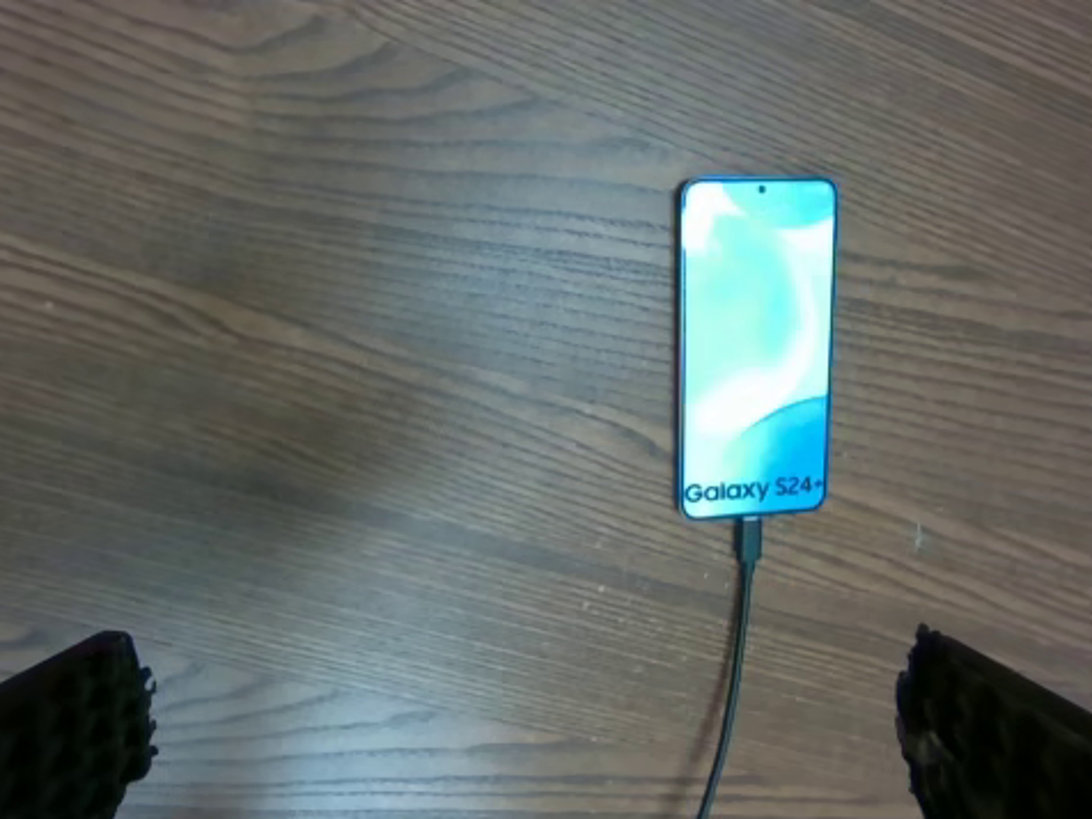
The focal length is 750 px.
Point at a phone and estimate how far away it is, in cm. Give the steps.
Location: (760, 221)
Edges: (755, 515), (758, 178)
Size in the image = sqrt((758 - 755)^2 + (515 - 178)^2) = 337 px
Actual size: about 15.6 cm
Distance from the camera = focal length * actual size / size in the image = 750 * 15.6 / 337 = 34.7 cm
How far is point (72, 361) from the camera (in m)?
0.308
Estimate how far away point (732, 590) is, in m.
0.374
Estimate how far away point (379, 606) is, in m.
0.347
